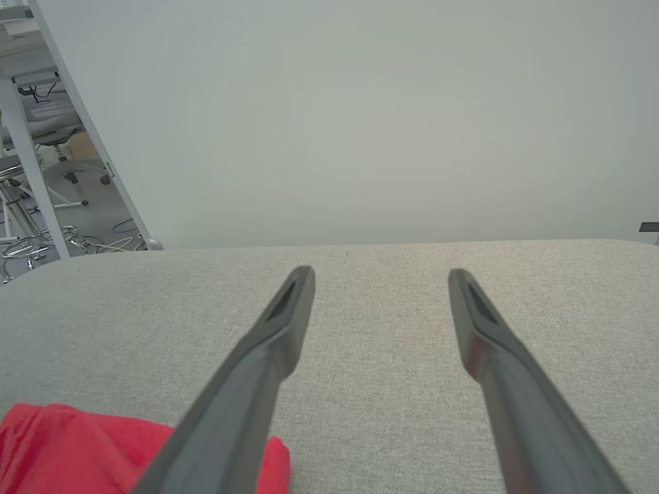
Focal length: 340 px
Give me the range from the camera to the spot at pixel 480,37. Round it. 49cm.
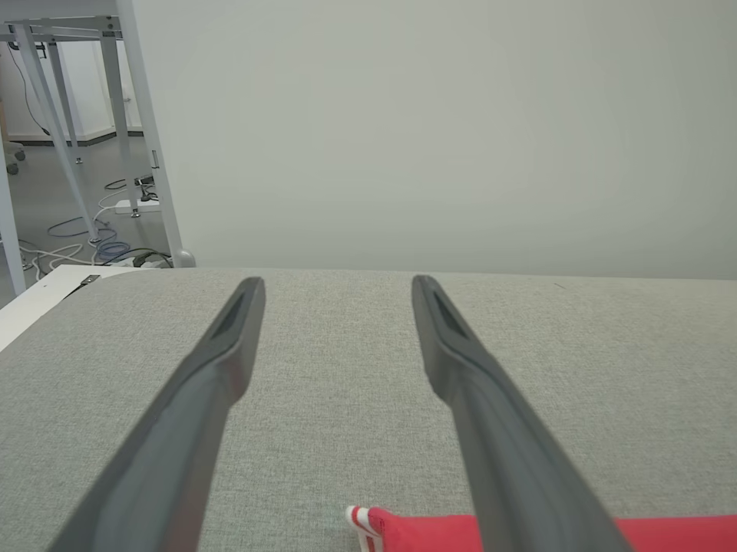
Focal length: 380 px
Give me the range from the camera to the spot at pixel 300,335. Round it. 37cm.
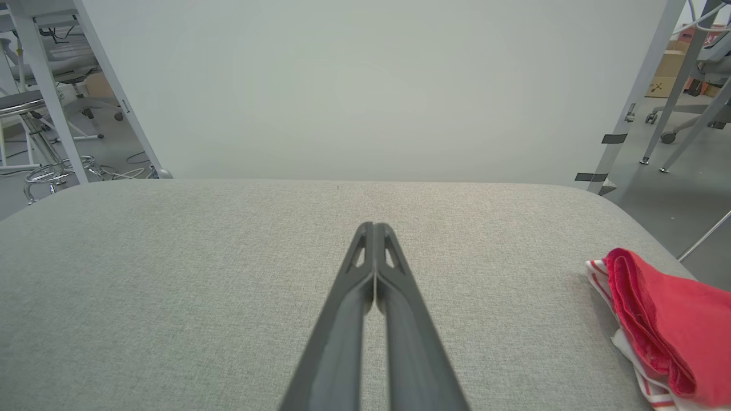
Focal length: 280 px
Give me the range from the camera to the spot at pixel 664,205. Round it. 106cm.
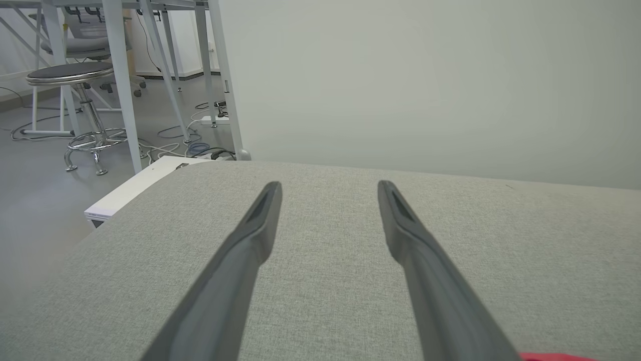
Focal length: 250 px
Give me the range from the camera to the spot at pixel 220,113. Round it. 182cm.
